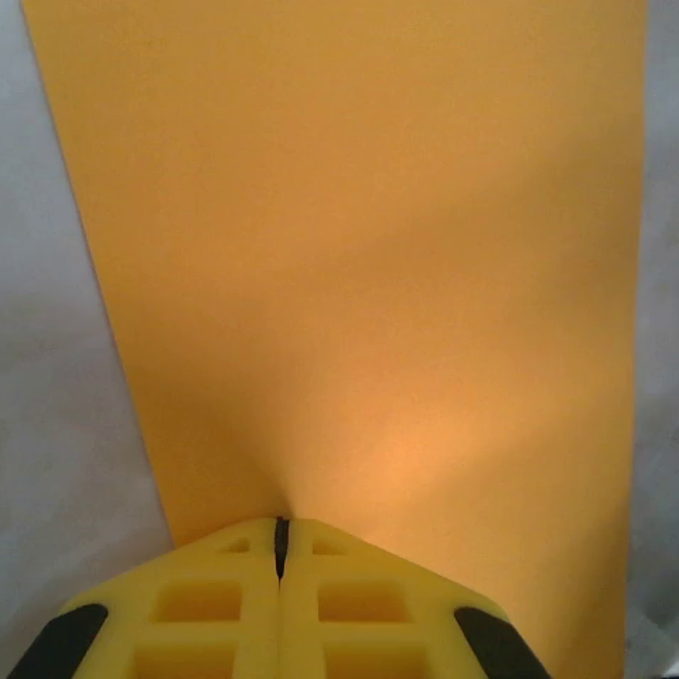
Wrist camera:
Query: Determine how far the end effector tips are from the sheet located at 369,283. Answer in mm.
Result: 46 mm
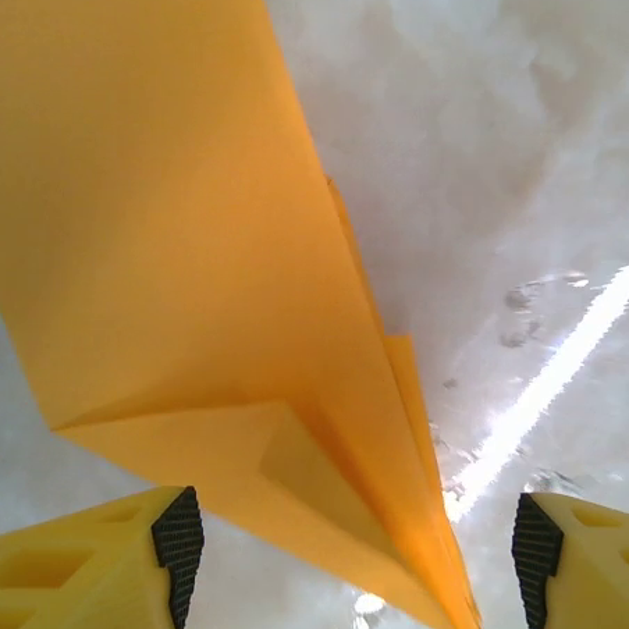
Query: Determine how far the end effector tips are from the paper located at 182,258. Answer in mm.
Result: 76 mm
